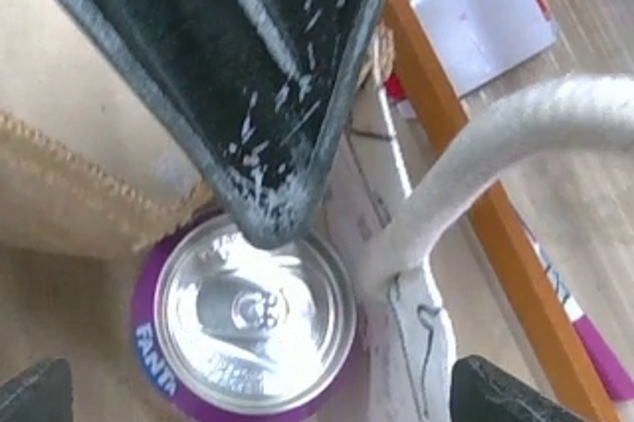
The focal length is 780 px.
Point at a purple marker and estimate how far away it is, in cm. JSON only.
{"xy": [621, 389], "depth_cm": 33.3}
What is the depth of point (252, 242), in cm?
15.4
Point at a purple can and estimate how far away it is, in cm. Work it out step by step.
Pixel: (242, 327)
Edge pixels: (133, 303), (350, 350)
Span in pixels = √((350 − 133)² + (350 − 303)²) = 222 px
Physical span ≈ 5.9 cm
Distance from the camera = focal length × physical span / span in pixels = 780 × 5.9 / 222 = 20.7 cm
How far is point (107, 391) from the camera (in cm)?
30.5
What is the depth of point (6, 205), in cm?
23.7
